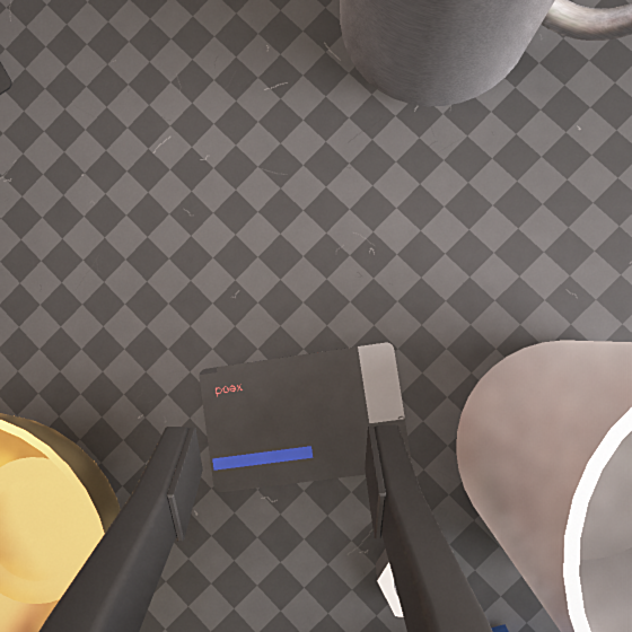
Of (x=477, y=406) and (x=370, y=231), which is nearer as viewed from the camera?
(x=477, y=406)

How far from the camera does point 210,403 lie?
0.20m

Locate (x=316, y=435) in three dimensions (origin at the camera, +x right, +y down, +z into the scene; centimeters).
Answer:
(0.0, 5.1, 19.2)

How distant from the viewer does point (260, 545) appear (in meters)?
0.19

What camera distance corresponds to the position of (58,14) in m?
0.21

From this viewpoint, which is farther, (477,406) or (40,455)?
(40,455)

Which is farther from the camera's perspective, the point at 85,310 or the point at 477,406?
the point at 85,310

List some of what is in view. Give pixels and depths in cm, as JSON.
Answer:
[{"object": "card", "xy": [298, 415], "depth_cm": 19.3}, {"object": "bowl", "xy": [45, 518], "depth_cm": 19.7}]

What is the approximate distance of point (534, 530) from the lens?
0.350 feet

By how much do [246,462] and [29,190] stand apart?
16.1 centimetres

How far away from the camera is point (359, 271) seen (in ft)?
0.64

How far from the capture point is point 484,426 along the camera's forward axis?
0.513 ft

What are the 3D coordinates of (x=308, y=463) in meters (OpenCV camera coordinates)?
(-0.003, 0.063, 0.192)

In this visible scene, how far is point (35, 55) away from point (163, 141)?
7.6 centimetres

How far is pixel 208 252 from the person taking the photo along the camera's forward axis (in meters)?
0.20

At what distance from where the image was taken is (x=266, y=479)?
193 mm

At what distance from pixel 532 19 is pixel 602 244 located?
91 millimetres

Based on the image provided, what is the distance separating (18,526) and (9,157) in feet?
0.55
